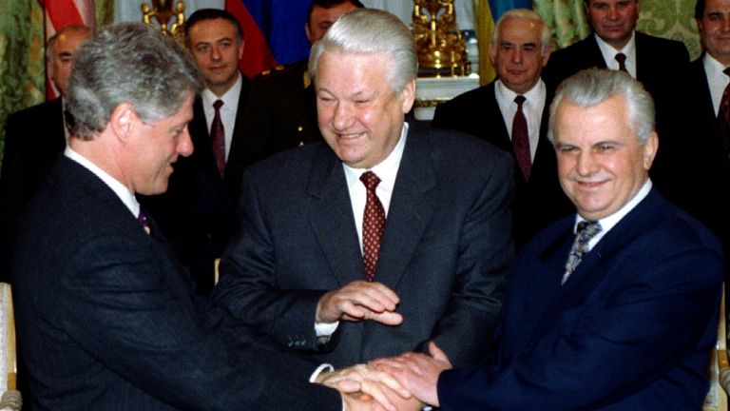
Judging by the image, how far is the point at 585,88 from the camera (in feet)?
10.5

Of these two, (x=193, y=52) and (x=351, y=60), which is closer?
(x=351, y=60)

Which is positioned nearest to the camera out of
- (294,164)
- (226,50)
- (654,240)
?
(654,240)

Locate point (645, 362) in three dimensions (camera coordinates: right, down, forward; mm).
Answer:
(683, 383, 2932)

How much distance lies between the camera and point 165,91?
115 inches

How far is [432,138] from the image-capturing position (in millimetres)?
3557

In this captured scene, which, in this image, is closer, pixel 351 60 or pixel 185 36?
pixel 351 60

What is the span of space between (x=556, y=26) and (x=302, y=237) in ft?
13.2

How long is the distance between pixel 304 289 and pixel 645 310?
1.00 metres

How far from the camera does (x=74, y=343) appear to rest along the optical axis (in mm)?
2816

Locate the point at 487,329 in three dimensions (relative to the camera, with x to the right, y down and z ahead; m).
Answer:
(0.35, 0.35, 3.41)

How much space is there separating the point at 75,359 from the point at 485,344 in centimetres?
119

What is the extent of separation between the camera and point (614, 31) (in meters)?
6.02

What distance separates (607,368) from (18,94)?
5207 mm

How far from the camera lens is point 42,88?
731 cm

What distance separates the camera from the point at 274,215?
3480mm

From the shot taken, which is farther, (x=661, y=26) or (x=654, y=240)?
(x=661, y=26)

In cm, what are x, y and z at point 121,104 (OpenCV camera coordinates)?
(-58, -24, 286)

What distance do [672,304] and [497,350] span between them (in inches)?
26.4

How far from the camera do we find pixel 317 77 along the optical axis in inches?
134

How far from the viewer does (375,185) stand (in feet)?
11.5

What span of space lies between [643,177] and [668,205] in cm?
11

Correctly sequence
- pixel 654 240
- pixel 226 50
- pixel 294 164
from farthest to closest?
pixel 226 50
pixel 294 164
pixel 654 240
